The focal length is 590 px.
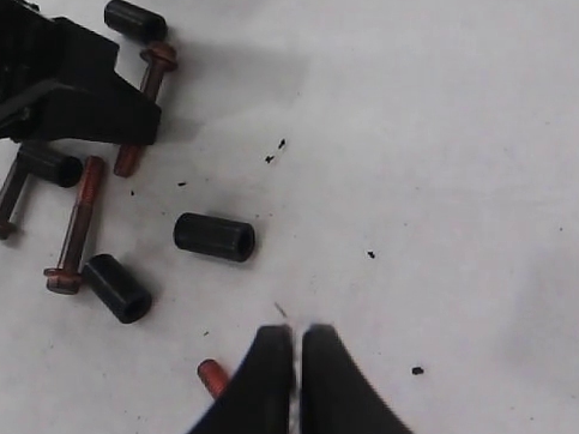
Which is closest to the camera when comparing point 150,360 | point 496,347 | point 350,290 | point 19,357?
point 496,347

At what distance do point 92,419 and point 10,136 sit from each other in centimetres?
13.5

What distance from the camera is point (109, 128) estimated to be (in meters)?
0.29

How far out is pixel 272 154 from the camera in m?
0.29

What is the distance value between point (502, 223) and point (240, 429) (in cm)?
18.2

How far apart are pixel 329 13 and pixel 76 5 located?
17.9cm

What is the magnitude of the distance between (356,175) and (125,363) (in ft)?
0.46

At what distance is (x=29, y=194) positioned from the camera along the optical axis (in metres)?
0.34

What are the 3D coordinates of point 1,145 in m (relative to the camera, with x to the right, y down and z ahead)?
(-0.177, -0.044, 0.364)

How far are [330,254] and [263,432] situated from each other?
0.592ft

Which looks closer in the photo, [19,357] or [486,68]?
[486,68]

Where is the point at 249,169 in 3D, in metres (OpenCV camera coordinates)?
(-0.019, -0.023, 0.289)

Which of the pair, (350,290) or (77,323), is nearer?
(350,290)

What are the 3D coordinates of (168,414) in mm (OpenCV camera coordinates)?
(-54, 88, 264)

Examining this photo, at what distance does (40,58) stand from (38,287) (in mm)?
137

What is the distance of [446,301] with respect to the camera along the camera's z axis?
23.3 centimetres

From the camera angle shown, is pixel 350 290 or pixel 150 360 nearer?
pixel 350 290

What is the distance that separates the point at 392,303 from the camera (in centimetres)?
24.1

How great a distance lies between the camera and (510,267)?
22.8 cm

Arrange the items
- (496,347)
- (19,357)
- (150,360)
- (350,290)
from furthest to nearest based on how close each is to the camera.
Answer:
(19,357) → (150,360) → (350,290) → (496,347)

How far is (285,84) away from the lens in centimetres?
29.7

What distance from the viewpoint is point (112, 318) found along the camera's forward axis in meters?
0.29

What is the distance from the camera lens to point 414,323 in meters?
0.23
